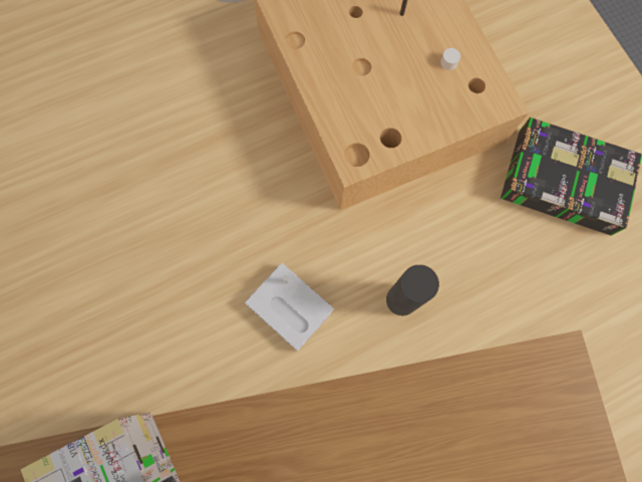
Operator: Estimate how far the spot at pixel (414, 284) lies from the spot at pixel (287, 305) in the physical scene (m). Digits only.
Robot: 0.123
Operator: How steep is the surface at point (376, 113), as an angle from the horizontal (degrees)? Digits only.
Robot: 0
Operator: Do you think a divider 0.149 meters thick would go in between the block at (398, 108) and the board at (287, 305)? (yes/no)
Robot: No
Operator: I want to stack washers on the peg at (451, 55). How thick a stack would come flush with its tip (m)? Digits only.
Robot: 0.011
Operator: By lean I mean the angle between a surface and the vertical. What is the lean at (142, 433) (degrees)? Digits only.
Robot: 0
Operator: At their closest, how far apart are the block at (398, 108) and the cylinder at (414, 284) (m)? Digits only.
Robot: 0.084
